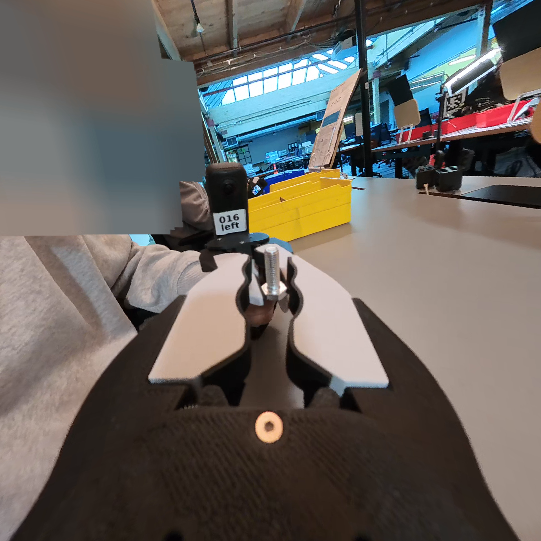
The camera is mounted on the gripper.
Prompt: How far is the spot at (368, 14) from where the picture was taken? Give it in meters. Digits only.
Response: 4.926

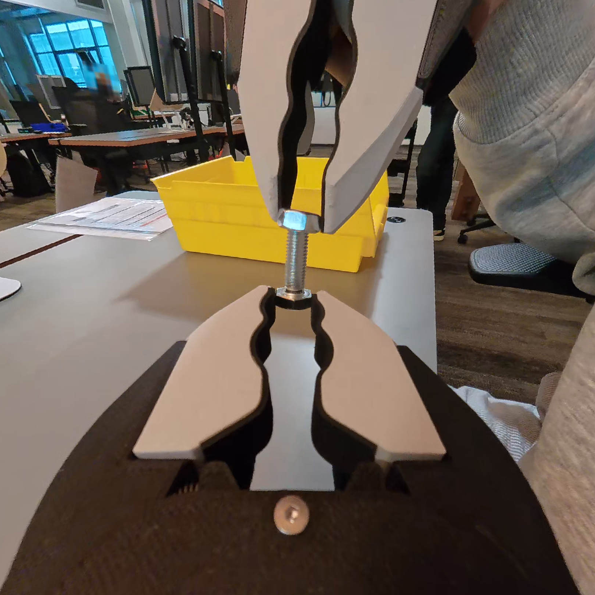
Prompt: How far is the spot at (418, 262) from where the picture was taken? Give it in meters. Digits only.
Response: 0.403

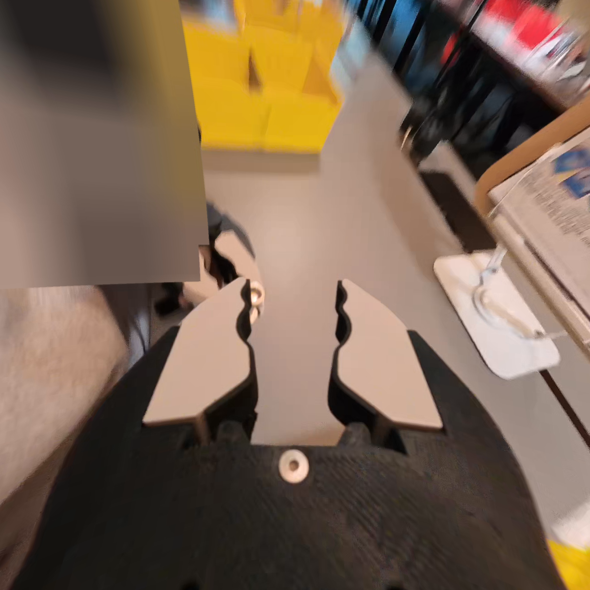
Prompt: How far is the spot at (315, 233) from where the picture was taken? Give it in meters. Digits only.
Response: 0.448

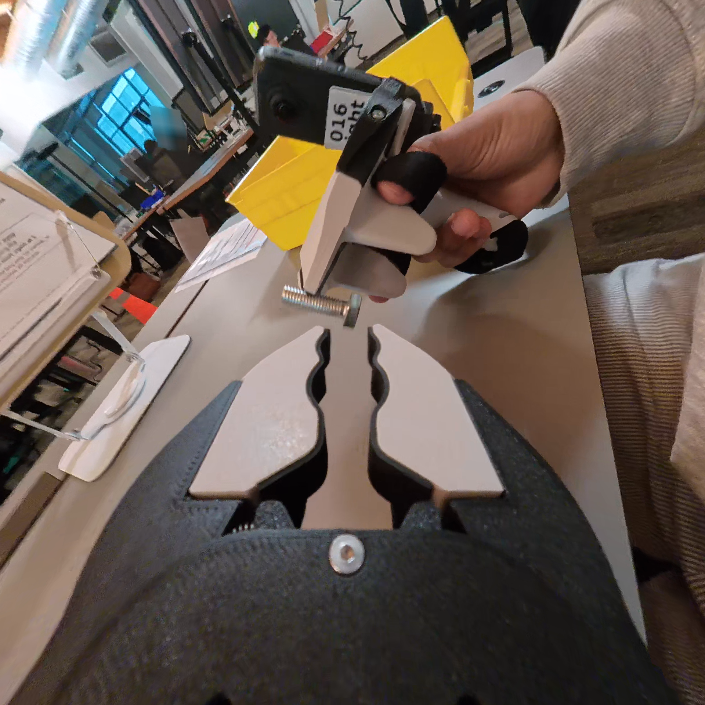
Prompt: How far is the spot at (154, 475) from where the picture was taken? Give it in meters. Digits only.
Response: 0.067

